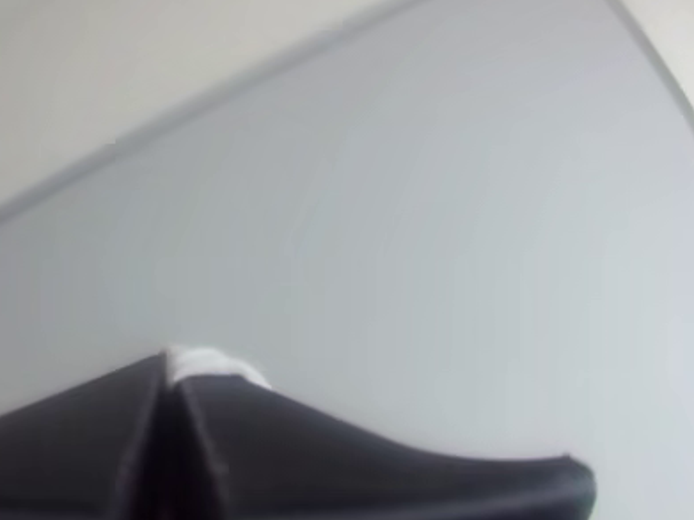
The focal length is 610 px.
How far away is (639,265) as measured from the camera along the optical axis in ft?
2.637

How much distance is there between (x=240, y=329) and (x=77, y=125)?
474 mm

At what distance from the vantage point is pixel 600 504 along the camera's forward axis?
29.51 inches

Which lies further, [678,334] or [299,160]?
[299,160]

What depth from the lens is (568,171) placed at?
33.17 inches

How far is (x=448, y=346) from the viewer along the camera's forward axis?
32.54 inches

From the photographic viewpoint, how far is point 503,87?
87.9cm

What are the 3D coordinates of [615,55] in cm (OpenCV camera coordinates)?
(44.0, -29.8, 85.9)

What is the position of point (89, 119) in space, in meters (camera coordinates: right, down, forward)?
(-0.441, -0.245, 0.972)

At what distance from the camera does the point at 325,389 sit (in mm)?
839

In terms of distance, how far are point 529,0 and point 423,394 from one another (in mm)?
621

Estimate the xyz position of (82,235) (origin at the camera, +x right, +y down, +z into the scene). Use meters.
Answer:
(-0.434, -0.038, 0.940)

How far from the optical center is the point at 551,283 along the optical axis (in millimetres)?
820

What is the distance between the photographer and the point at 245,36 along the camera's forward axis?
3.120ft

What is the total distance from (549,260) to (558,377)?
0.159 m

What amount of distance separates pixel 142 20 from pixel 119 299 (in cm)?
50.3

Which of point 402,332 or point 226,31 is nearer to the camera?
point 402,332

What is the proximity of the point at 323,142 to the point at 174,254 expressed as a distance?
0.932 feet

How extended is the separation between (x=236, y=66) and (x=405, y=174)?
0.327 m

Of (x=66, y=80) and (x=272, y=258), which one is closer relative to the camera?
(x=272, y=258)

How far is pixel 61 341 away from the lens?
911mm
